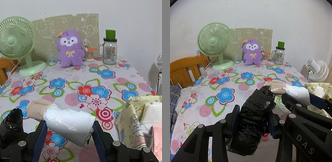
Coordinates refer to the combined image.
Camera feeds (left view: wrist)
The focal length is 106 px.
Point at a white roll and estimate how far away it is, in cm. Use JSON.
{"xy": [70, 121], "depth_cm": 10.8}
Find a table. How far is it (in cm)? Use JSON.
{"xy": [104, 75], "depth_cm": 44.1}
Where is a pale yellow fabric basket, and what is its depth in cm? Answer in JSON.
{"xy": [130, 114], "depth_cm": 15.9}
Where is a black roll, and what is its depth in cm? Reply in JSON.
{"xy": [11, 125], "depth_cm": 10.4}
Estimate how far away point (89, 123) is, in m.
0.105
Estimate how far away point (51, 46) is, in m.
0.605
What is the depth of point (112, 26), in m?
0.498
